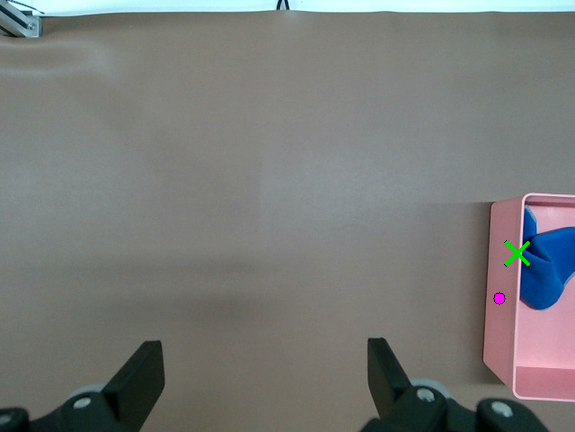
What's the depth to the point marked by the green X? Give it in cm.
54.5 centimeters

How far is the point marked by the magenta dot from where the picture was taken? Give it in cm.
59.1 centimeters

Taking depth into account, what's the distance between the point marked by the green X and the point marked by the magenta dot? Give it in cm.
9.4 centimeters

